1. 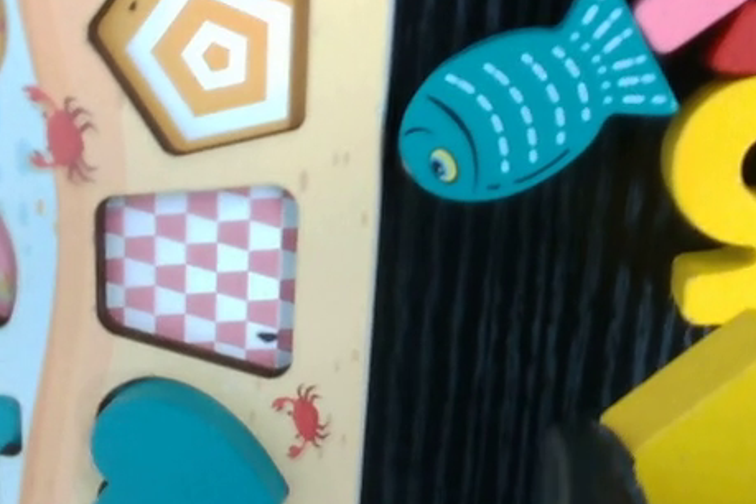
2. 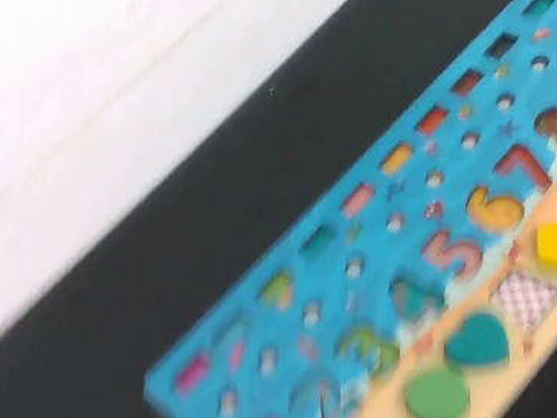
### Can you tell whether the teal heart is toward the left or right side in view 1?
Left

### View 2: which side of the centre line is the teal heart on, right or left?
Right

